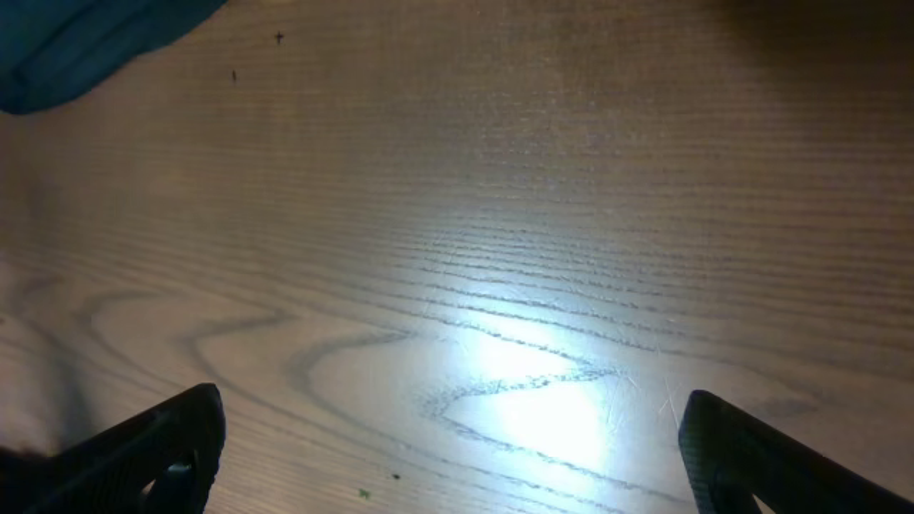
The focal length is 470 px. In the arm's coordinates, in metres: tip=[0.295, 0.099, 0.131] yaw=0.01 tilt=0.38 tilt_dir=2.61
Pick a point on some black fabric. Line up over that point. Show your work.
Black fabric: at (72, 40)
Where the gripper would land: (550, 262)
Gap right in the image ≈ -0.309 m
Gap up in the image ≈ 0.120 m
Image right, in the arm's axes = (cos(yaw), sin(yaw)) = (cos(0.01), sin(0.01)) = (1.000, 0.010)
Image up, in the arm's axes = (-sin(yaw), cos(yaw)) = (-0.010, 1.000)
Move = gap right · image right + gap up · image up = -0.309 · (1.000, 0.010) + 0.120 · (-0.010, 1.000) = (-0.310, 0.117) m
Goal = tip + move = (0.295, 0.099) + (-0.310, 0.117) = (-0.015, 0.216) m
Length of the move = √((-0.310)² + 0.117²) = 0.331 m
Lined up before the move (within 0.02 m)? 0.331 ≥ 0.02, so no
